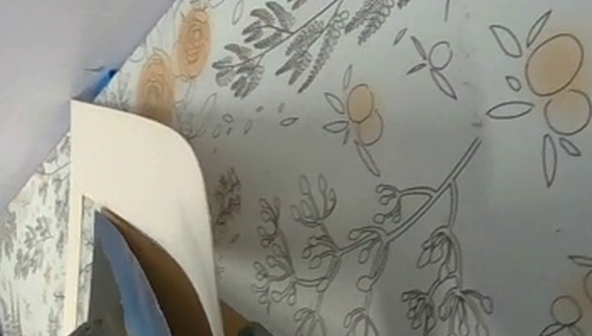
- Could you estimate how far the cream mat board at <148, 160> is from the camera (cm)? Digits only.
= 27.4
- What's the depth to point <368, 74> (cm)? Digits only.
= 19.6
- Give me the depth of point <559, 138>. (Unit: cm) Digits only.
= 14.9
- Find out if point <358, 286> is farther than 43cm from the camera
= Nope.
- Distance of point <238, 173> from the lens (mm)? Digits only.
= 248
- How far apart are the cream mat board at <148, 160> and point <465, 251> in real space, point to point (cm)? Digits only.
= 14.4
